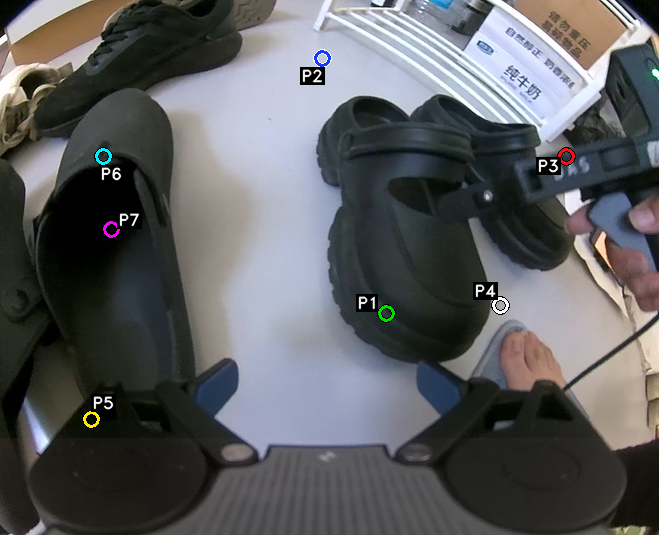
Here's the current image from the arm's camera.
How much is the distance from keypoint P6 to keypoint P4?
The estimated distance from keypoint P4 to keypoint P6 is 369 millimetres.

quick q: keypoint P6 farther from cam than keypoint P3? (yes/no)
yes

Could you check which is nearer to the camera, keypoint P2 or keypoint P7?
Between keypoint P2 and keypoint P7, the lens is nearest to keypoint P7.

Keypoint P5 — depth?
The estimated depth of keypoint P5 from the camera is 62 millimetres.

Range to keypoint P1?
The range from the camera to keypoint P1 is 183 millimetres.

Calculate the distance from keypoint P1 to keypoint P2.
From keypoint P1 to keypoint P2 it is 402 millimetres.

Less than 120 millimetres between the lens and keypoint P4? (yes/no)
no

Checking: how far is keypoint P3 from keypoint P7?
Measured in 3D, the distance from keypoint P3 to keypoint P7 is 291 millimetres.

